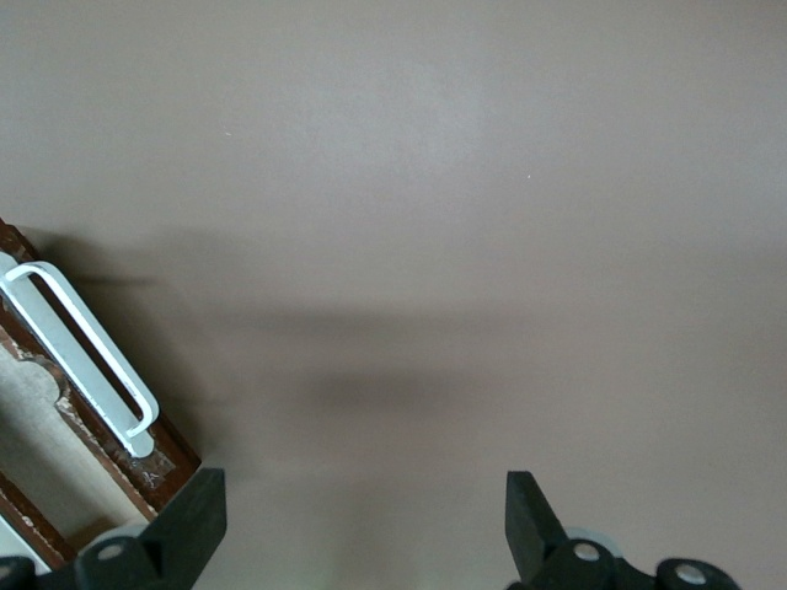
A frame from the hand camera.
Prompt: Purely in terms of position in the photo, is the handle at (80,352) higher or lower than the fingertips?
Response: Higher

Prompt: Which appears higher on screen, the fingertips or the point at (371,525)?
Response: The fingertips

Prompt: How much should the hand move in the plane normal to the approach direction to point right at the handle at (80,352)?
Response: 259 mm to the left, 31 mm down

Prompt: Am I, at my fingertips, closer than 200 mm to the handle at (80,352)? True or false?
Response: False

